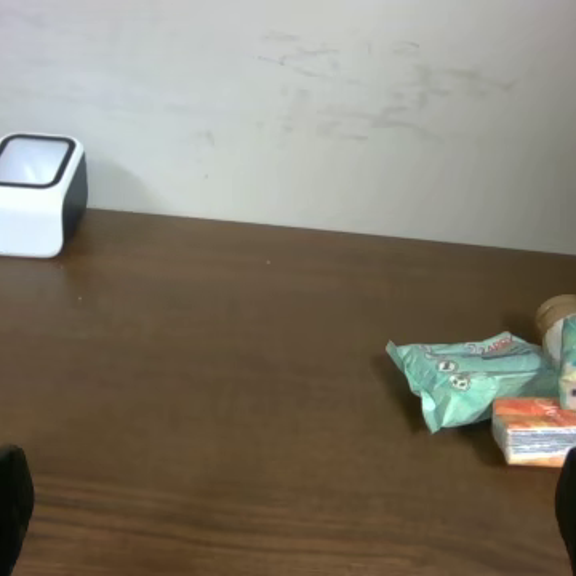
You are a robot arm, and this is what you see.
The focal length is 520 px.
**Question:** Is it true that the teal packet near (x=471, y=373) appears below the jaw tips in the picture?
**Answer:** no

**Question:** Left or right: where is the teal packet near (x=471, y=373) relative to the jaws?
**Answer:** right

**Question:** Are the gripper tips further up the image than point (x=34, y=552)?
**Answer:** yes

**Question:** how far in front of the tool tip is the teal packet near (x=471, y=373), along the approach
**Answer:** 21.8 cm

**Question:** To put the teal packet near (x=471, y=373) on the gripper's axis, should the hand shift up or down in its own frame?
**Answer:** down

